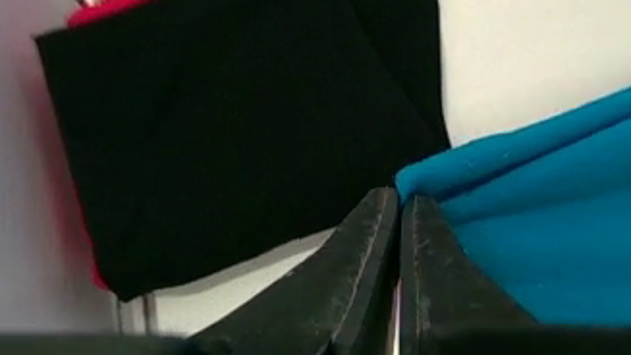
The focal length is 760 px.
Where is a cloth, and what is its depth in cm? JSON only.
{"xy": [234, 112], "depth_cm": 54.7}
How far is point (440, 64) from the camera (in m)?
0.59
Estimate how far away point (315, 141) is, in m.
0.54
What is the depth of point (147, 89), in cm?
55.3
